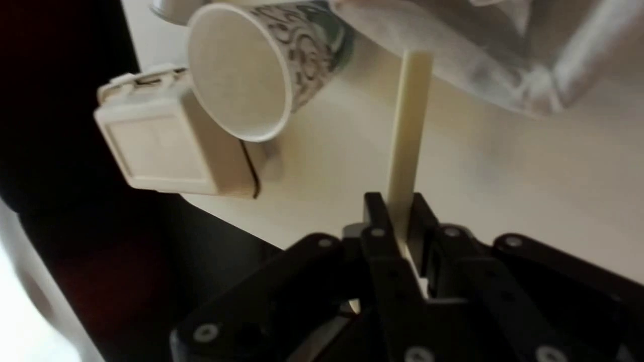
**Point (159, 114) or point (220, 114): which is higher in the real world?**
Of point (159, 114) and point (220, 114), point (220, 114) is higher.

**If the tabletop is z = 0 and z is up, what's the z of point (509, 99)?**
Measured up from the tabletop, point (509, 99) is at 92 millimetres.

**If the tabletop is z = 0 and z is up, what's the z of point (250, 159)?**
Measured up from the tabletop, point (250, 159) is at 35 millimetres.

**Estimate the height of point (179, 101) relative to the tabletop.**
Relative to the tabletop, the height of point (179, 101) is 75 millimetres.

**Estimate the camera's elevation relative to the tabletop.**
The lens's height over the tabletop is 285 millimetres.

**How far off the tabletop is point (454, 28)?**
Relative to the tabletop, the height of point (454, 28) is 78 millimetres.

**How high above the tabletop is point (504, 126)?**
Measured up from the tabletop, point (504, 126) is at 0 millimetres.

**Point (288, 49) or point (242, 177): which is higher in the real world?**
Of point (288, 49) and point (242, 177), point (288, 49) is higher.

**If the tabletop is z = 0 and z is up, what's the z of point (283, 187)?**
Relative to the tabletop, the height of point (283, 187) is 0 millimetres.

